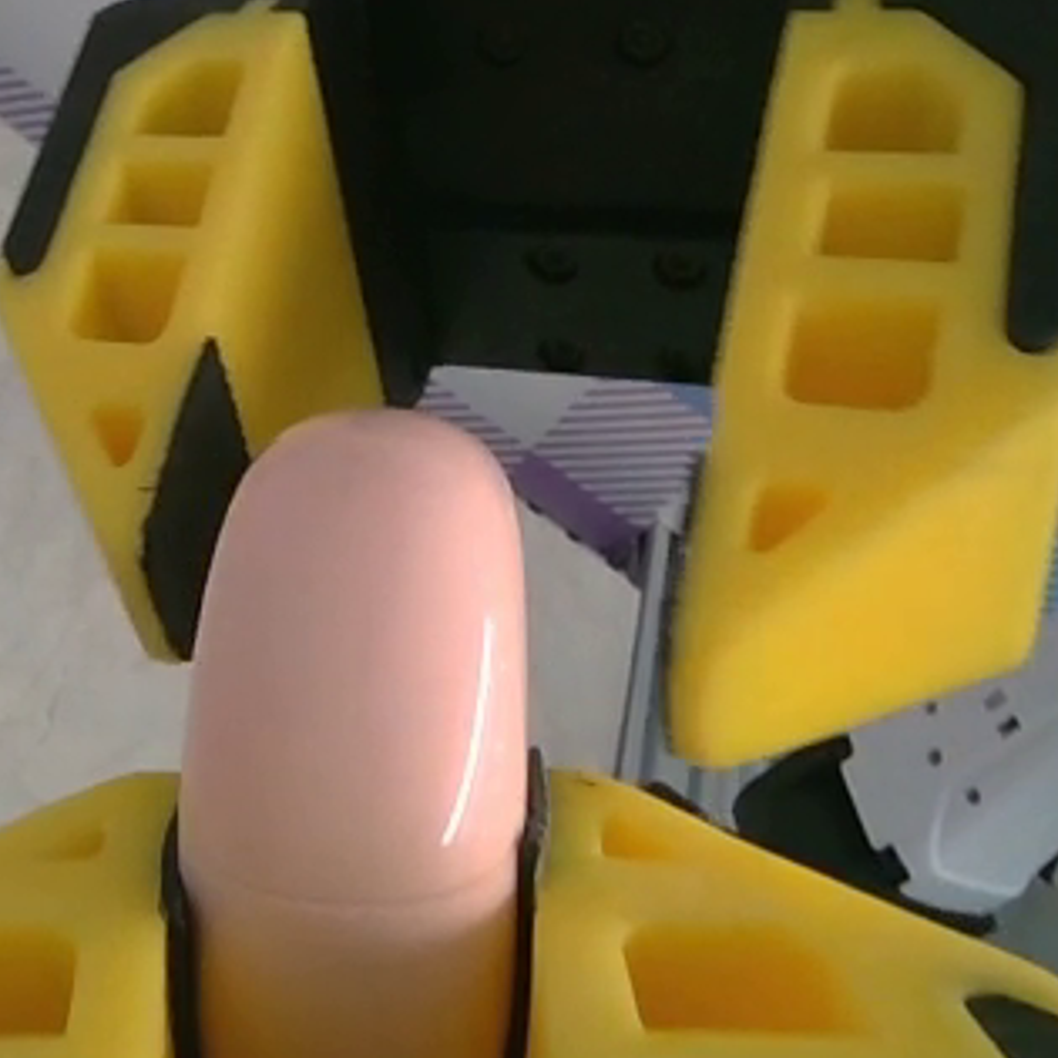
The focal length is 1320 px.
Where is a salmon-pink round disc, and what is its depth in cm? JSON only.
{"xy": [357, 727], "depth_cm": 6.9}
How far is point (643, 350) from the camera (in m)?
0.173
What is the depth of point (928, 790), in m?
0.456
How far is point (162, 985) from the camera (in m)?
0.065
